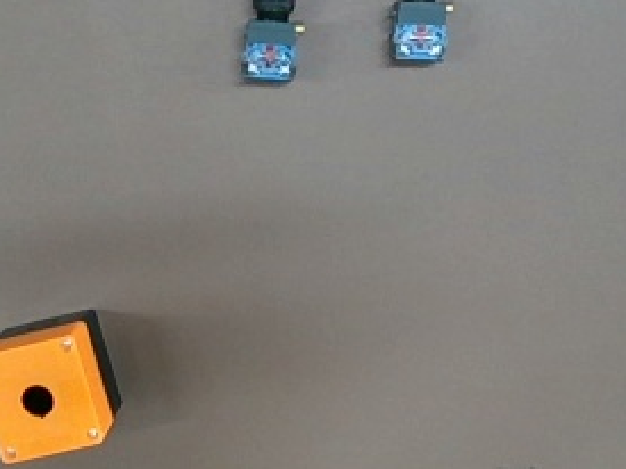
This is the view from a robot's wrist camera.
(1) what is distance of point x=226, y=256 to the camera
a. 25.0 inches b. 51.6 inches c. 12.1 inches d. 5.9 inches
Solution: a. 25.0 inches
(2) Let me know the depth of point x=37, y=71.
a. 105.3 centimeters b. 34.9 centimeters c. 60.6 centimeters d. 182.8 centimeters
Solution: c. 60.6 centimeters
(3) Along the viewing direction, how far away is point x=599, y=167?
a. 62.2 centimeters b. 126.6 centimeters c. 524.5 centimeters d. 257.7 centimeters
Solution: a. 62.2 centimeters
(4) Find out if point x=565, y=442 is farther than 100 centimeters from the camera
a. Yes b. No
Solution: b. No
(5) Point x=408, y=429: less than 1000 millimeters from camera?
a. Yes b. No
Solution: a. Yes
